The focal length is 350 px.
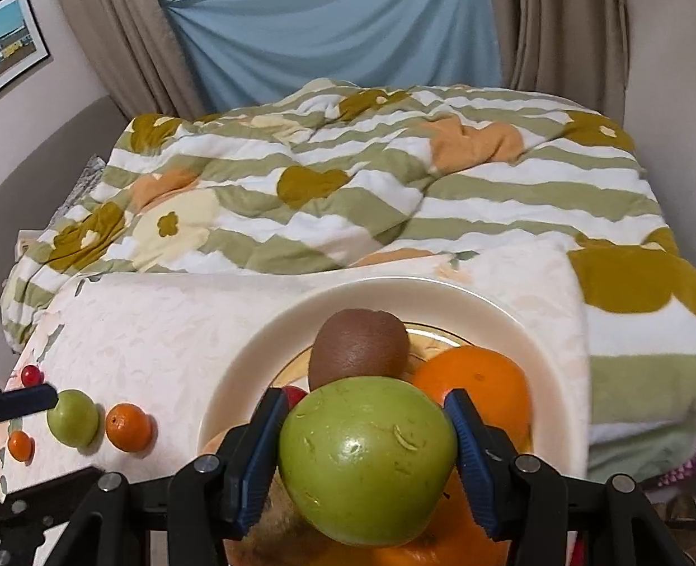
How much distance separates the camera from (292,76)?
128.6 cm

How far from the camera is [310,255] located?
508mm

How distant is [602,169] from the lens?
52.3cm

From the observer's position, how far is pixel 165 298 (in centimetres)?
30.9

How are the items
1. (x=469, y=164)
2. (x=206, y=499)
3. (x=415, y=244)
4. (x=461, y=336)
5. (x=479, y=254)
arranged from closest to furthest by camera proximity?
(x=206, y=499) < (x=461, y=336) < (x=479, y=254) < (x=415, y=244) < (x=469, y=164)

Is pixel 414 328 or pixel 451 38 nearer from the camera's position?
pixel 414 328

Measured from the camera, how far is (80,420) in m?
0.203

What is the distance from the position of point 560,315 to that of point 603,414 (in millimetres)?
190

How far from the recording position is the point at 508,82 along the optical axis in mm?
1004

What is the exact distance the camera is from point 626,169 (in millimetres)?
498

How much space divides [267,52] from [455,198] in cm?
117.5

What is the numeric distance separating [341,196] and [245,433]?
49.5 cm

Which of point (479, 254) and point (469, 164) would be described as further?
point (469, 164)

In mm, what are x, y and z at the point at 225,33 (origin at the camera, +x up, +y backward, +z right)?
(1106, -1145, -545)

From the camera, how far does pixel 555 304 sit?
7.44 inches

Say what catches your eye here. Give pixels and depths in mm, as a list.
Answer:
- plate (252, 370): 201 mm
- green apple (366, 460): 77 mm

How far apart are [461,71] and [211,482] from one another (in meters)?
1.446

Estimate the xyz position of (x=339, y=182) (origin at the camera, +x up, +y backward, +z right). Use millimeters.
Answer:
(197, -652, -18)
